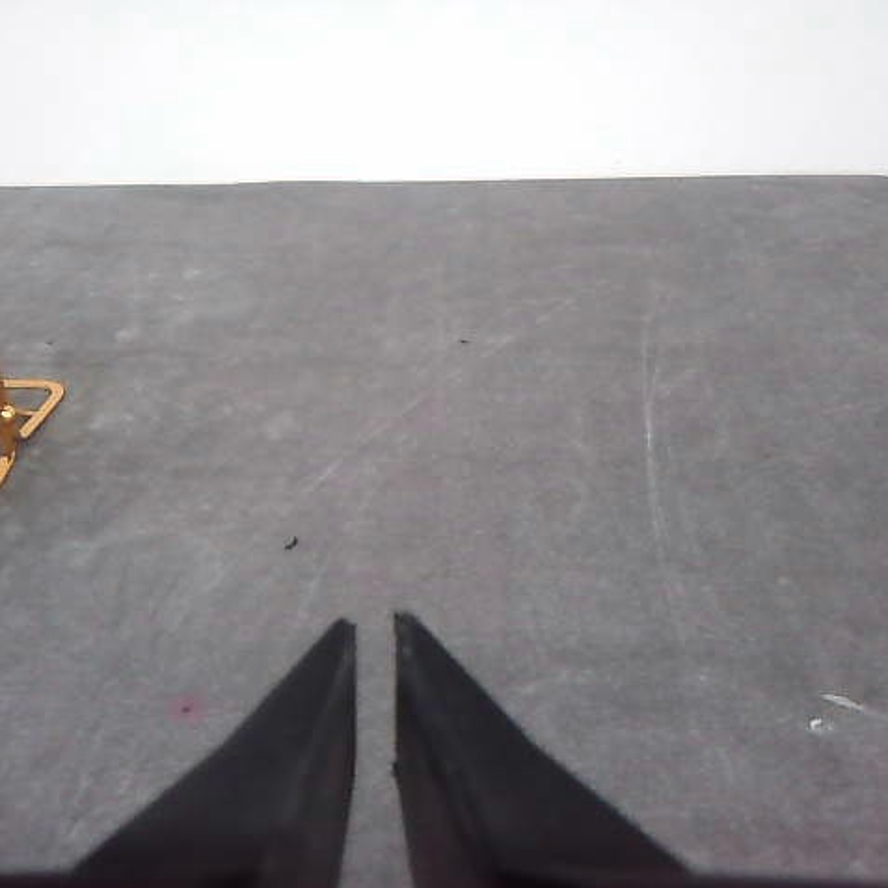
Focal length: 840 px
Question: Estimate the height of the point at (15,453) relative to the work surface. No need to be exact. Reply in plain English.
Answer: Its height is 0 cm.

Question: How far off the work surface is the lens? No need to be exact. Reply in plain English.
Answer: The camera is at 21 cm.

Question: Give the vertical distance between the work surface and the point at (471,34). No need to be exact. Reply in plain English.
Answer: Its height is 11 cm.

